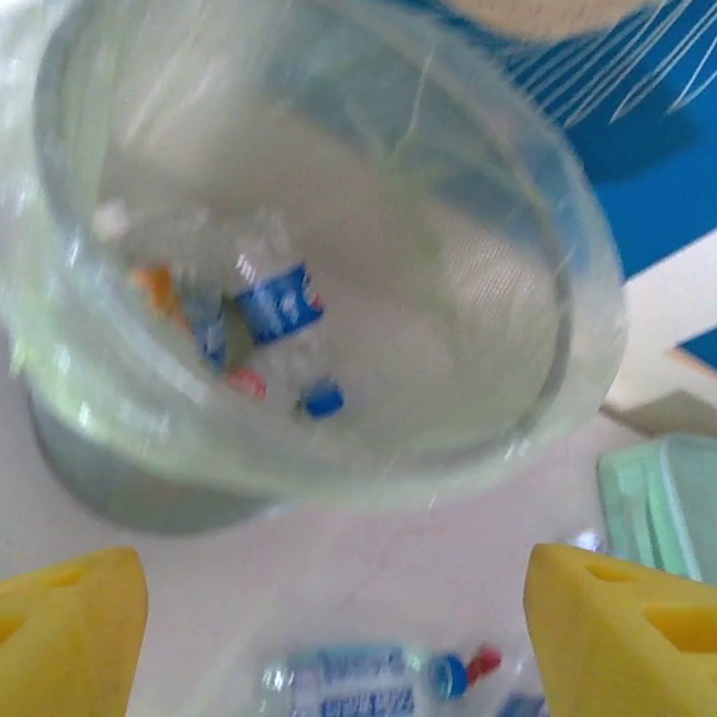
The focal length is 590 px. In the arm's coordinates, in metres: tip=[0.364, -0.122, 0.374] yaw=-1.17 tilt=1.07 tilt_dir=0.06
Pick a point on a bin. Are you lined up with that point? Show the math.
Bin: pixel (548, 254)
Spot straight below the gripper: (35, 665)
Offset right in the picture ≈ 0.178 m
Offset up in the picture ≈ 0.189 m
Picture right, in the arm's axes = (cos(yaw), sin(yaw)) = (cos(-1.17), sin(-1.17)) = (0.390, -0.921)
Picture up, in the arm's axes = (-sin(yaw), cos(yaw)) = (0.921, 0.390)
Move = offset right · picture right + offset up · picture up = 0.178 · (0.390, -0.921) + 0.189 · (0.921, 0.390) = (0.243, -0.090) m
New position = tip + move = (0.364, -0.122) + (0.243, -0.090) = (0.607, -0.212) m
Distance to move = √(0.243² + (-0.090)²) = 0.259 m
Lined up (within 0.02 m)? 0.259 ≥ 0.02, so no
